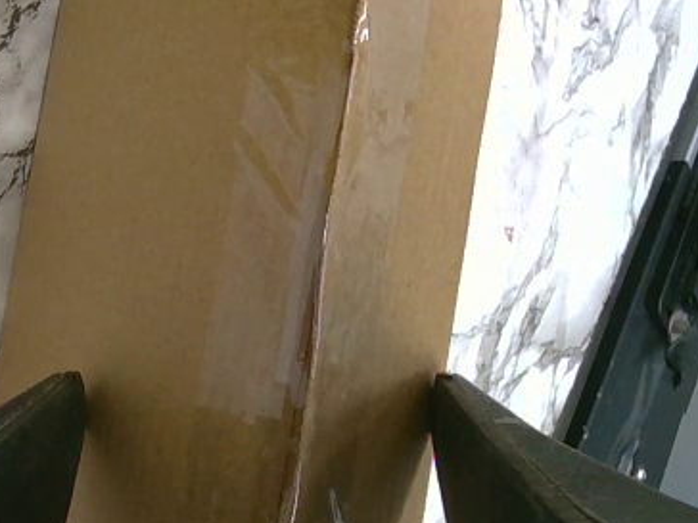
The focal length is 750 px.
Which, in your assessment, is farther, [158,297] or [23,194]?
[23,194]

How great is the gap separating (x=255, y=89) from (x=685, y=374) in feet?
1.562

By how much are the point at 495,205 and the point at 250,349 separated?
24.0 centimetres

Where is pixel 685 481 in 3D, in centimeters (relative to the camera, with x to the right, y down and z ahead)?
(24.1, 15.9, 55.2)

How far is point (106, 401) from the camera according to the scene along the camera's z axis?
13.9cm

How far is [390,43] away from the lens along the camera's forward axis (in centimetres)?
12.5

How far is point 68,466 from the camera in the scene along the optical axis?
132mm

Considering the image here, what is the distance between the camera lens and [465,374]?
330mm

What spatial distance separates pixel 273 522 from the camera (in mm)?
109

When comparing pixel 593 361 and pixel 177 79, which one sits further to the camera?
pixel 593 361

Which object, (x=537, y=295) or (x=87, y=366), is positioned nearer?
(x=87, y=366)

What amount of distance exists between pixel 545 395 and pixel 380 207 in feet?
0.952

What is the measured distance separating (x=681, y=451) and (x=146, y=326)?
50.6cm

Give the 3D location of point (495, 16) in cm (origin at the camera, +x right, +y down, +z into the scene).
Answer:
(2.9, -4.9, 15.5)

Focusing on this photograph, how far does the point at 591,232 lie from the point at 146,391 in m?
0.331

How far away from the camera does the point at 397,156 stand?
12.9 cm

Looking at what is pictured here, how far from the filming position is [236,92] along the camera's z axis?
5.15 inches

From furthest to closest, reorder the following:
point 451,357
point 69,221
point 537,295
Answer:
1. point 537,295
2. point 451,357
3. point 69,221

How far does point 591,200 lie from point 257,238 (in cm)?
32.6

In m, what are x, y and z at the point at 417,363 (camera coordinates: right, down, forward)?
(0.012, 0.019, 0.140)

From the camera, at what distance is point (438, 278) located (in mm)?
144

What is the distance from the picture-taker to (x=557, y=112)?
1.240 ft

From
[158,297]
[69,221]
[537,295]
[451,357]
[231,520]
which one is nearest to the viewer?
[231,520]
